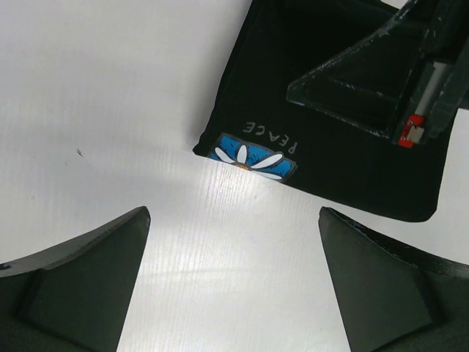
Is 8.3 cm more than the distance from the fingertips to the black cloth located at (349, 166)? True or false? False
